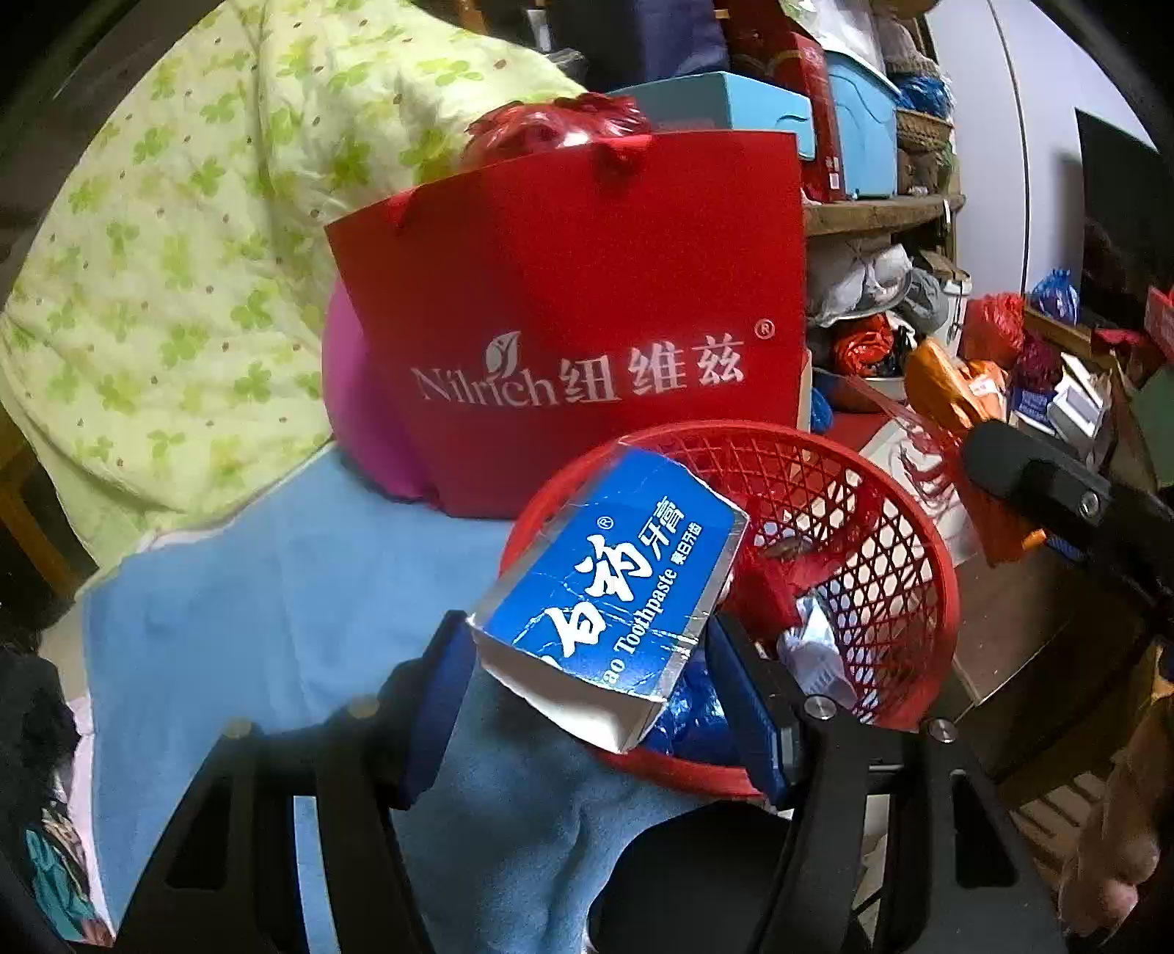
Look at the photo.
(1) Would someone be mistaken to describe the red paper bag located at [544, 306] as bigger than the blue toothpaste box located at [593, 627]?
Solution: no
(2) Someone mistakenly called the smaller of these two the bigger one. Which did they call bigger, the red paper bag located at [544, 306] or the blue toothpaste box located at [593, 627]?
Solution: the blue toothpaste box
